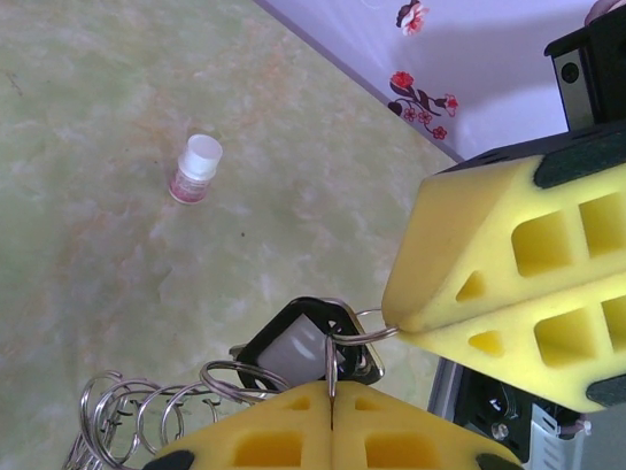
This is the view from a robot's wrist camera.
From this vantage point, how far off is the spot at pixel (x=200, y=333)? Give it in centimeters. About 29.7 cm.
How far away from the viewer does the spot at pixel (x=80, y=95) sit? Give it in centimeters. About 36.7 cm.
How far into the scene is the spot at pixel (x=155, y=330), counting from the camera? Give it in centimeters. About 28.4 cm.
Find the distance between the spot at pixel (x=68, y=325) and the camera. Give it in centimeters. About 26.2 cm.
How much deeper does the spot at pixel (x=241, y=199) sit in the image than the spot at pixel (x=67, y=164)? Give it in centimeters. About 6.2 cm.
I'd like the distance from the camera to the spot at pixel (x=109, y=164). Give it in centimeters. About 34.1 cm.
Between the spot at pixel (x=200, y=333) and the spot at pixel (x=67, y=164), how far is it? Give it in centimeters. About 15.5 cm.
